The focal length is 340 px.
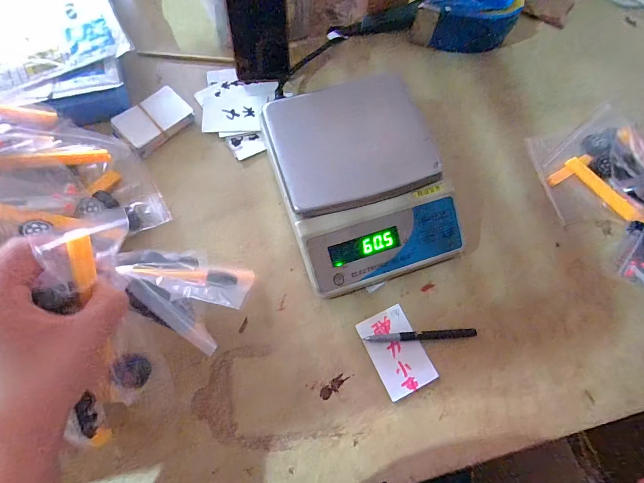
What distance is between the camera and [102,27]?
455mm

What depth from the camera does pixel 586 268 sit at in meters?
0.44

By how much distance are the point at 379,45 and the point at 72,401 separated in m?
0.58

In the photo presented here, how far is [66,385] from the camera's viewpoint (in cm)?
24.0

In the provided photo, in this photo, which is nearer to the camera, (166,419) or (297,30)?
(166,419)

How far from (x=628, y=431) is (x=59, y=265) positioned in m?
0.56

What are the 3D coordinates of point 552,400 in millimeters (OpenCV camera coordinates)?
(259, 179, 385)

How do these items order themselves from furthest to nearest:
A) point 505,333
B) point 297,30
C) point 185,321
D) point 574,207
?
point 297,30
point 574,207
point 505,333
point 185,321

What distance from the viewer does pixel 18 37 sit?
0.45 m

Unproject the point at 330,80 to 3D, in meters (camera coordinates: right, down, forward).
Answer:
(0.012, -0.245, 0.521)

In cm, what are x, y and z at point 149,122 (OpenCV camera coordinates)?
(-22.9, -15.7, 45.2)

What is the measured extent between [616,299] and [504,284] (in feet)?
0.47

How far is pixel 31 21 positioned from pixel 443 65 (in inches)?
23.26

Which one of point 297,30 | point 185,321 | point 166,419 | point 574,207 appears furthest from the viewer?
point 297,30

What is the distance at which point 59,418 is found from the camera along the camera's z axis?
23.9 centimetres

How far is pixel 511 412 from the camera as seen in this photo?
1.241 feet

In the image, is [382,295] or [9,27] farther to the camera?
[9,27]

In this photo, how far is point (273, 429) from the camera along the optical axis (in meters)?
0.36

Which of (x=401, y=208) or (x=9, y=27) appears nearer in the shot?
(x=401, y=208)

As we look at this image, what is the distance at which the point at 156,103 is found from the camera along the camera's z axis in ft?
1.53

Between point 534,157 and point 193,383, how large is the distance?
522 millimetres

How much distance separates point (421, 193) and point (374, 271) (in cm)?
10.5

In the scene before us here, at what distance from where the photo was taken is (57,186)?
377 millimetres
